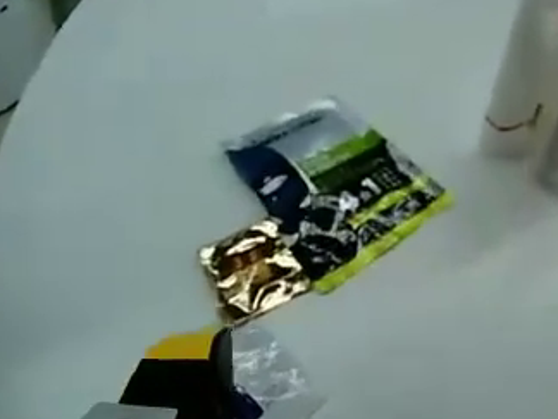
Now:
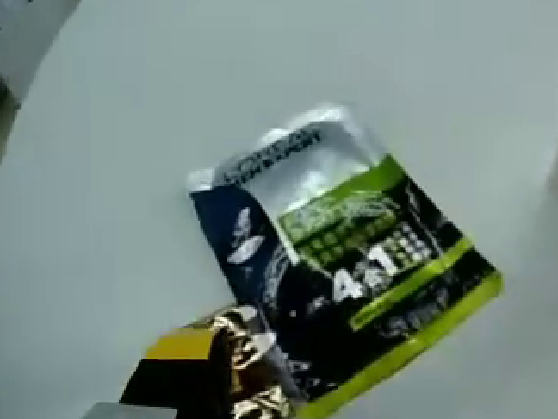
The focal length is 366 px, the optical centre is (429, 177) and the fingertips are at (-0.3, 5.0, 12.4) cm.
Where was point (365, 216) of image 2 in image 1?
[358, 161]
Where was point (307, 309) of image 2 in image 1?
[321, 217]
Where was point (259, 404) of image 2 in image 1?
[284, 284]
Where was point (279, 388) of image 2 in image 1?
[301, 270]
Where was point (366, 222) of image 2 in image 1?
[358, 165]
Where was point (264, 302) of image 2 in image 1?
[289, 215]
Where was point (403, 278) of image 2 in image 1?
[386, 196]
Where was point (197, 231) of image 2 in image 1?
[232, 174]
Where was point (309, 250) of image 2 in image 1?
[321, 181]
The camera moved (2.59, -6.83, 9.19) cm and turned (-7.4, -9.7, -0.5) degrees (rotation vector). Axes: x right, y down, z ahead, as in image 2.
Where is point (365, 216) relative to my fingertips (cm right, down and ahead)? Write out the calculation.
In image 1: (358, 161)
Lens distortion: small
Without the rotation = (358, 161) rotated by (7.4, 9.7, 0.5) degrees = (421, 113)
Shift in y = 113 - 216 = -103 px
Pixels from centre = 113 - 177 = -64 px
Depth = (focal length × move down - pixels from centre × move ahead) / shift = (366 × (-6.83) - (-64) × 9.19) / (-103) = (-2499.78 - (-588.16)) / (-103) = -1911.62 / (-103) = 18.6 cm
Right of the camera = (x - centre x) × depth / focal length = (365 - 429) × 18.6 / 366 = -3.3 cm
Down from the camera = (y - centre y) × depth / focal length = (216 - 177) × 18.6 / 366 = 2.0 cm
From the fingertips = (right, down, depth) - fingertips = (-3.3, 2.0, 18.6) - (-0.3, 5.0, 12.4) = (-3.0, -3.0, 6.2) cm
Between the fingers? no
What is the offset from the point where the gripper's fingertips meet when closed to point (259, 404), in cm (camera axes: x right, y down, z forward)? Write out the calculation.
In image 1: (284, 284)
Lens distortion: too large to triangulate
Estimated depth ≈ 13.1 cm
Right of the camera ≈ -7.9 cm
Down from the camera ≈ 10.5 cm
From the fingertips = (right, down, depth) - fingertips = (-7.9, 10.5, 13.1) - (-0.3, 5.0, 12.4) = (-7.6, 5.5, 0.7) cm
Between the fingers? no
